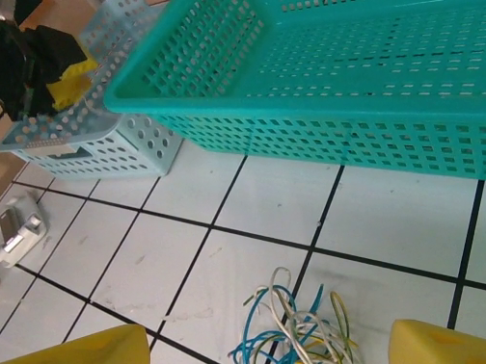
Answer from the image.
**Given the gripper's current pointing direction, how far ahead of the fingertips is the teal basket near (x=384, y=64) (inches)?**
The teal basket near (x=384, y=64) is 11.7 in ahead.

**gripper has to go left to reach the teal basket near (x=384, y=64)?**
no

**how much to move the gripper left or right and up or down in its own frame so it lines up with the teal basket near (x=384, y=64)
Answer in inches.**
It's 4.4 in to the right and 1.2 in up in the gripper's frame.

